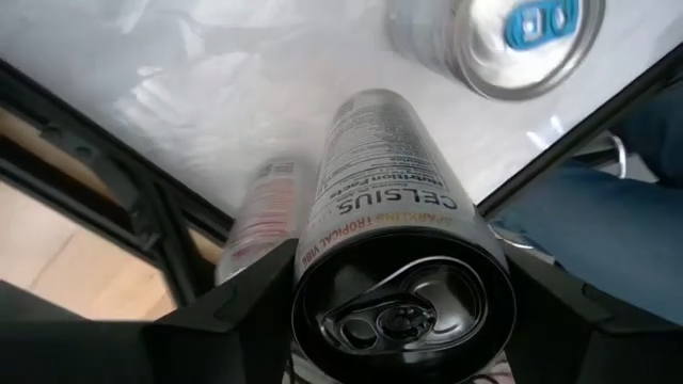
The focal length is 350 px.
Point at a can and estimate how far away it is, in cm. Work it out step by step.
Location: (403, 310)
Endpoints: (302, 235), (493, 237)
Size in pixels = √((493 - 302)² + (237 - 235)²) = 191 px
Actual size ≈ 4.8 cm
Distance from the camera = focal length · actual size / size in pixels = 350 · 4.8 / 191 = 8.8 cm
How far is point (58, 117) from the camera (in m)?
0.232
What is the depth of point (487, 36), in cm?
11.7
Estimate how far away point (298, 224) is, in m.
0.197
